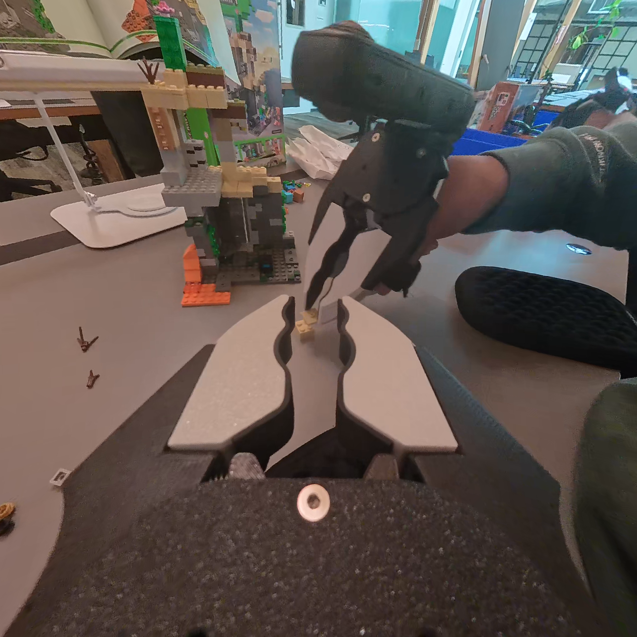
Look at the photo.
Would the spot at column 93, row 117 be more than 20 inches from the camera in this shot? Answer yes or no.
Yes
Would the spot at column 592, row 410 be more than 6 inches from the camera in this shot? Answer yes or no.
Yes
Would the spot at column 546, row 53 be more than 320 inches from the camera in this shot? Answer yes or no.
No
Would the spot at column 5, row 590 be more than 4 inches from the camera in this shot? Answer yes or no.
Yes
